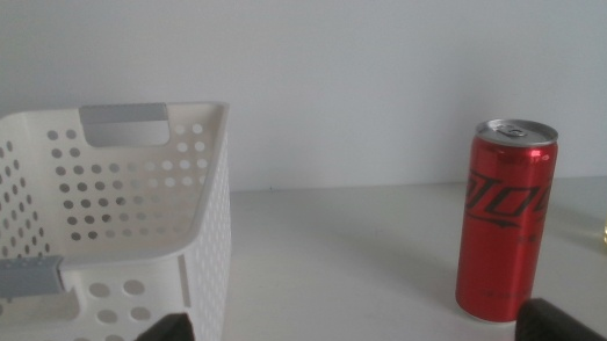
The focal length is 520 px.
- the can - width (cm): 5.3
- the can longest dimension (cm): 15.4
- the can camera depth (cm): 33.0
